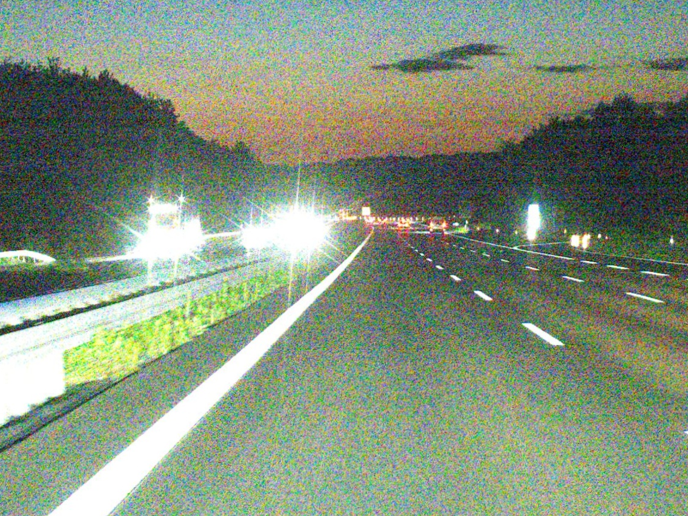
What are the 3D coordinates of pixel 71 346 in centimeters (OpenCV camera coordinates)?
(-249, 81, 1908)

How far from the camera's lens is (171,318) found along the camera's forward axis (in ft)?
89.0

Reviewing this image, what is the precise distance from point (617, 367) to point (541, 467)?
981 centimetres

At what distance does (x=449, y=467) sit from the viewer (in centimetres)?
1336

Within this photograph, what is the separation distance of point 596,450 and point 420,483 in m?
2.32

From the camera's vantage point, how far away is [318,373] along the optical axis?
21.6m

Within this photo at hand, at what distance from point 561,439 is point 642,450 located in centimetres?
85

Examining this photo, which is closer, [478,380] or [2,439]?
[2,439]

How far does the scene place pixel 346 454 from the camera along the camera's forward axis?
14.0m

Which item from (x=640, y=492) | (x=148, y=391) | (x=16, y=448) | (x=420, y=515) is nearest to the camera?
(x=420, y=515)

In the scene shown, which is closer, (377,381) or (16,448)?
(16,448)

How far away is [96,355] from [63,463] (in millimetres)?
7589

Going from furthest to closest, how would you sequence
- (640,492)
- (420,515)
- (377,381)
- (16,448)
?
(377,381) > (16,448) > (640,492) > (420,515)

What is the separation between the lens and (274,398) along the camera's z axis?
18538 millimetres

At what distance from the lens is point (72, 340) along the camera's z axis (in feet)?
64.1

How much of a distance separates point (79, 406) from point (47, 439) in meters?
3.02

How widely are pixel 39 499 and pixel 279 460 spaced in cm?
234

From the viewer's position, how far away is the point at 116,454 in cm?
1405

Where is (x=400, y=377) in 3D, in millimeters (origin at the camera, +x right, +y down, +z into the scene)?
(573, 1212, 21182)

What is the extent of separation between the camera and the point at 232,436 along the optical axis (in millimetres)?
15211

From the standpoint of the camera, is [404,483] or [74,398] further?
[74,398]

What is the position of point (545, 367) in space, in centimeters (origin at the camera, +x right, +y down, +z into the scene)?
(225, 121, 2306)

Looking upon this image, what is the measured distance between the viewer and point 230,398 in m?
18.6
